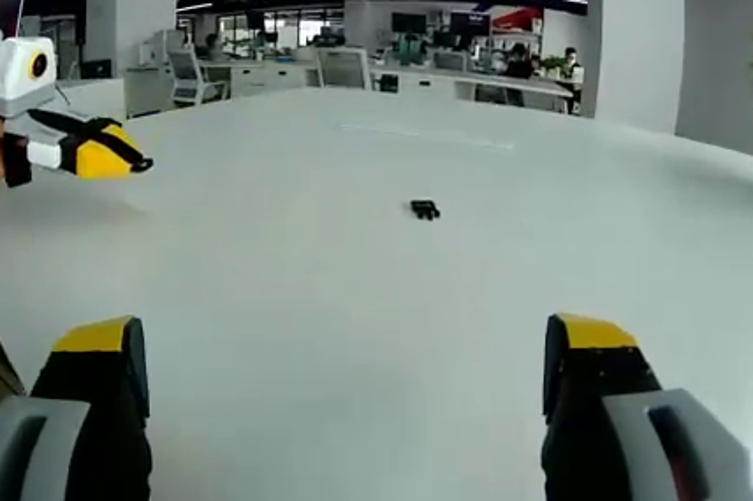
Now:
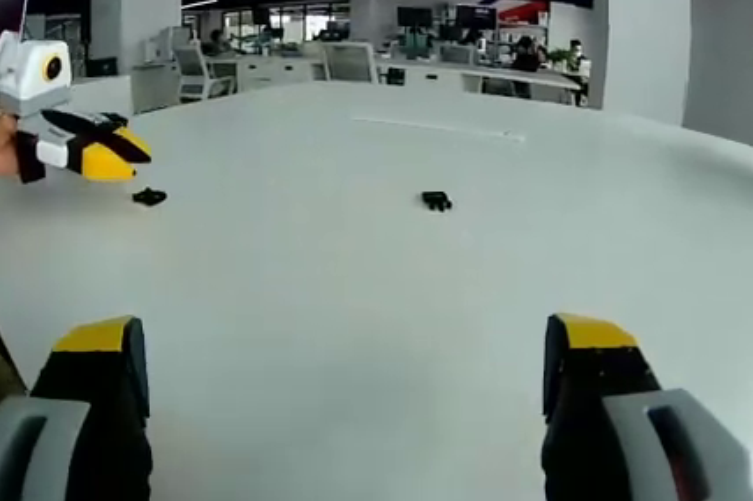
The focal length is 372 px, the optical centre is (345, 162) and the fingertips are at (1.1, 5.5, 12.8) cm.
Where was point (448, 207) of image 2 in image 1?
[436, 216]
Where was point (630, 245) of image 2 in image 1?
[616, 257]
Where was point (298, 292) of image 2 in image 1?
[285, 301]
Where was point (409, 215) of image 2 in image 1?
[398, 223]
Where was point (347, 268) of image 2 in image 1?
[334, 276]
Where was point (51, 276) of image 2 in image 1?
[45, 283]
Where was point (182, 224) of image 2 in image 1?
[176, 227]
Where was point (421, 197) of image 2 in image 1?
[409, 206]
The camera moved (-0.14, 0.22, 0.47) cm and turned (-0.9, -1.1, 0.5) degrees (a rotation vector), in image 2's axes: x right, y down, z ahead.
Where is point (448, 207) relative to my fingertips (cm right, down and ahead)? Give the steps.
Same point in image 1: (436, 216)
Lens distortion: small
Without the rotation = (436, 216) rotated by (0.9, 1.1, -0.5) degrees = (444, 209)
Shift in x = 444 − 448 = -4 px, too small to triangulate
Depth ≈ 30.6 cm
Right of the camera ≈ 8.8 cm
Down from the camera ≈ 3.8 cm
From the fingertips = (right, down, depth) − fingertips = (8.8, 3.8, 30.6) − (1.1, 5.5, 12.8) = (7.7, -1.7, 17.8) cm
Between the fingers? no
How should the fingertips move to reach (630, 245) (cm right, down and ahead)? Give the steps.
Same point in image 1: (616, 257)
Lens distortion: too large to triangulate
Depth ≈ 23.0 cm
Right of the camera ≈ 23.1 cm
Down from the camera ≈ 6.7 cm
From the fingertips = (right, down, depth) − fingertips = (23.1, 6.7, 23.0) − (1.1, 5.5, 12.8) = (22.0, 1.2, 10.2) cm
Between the fingers? no
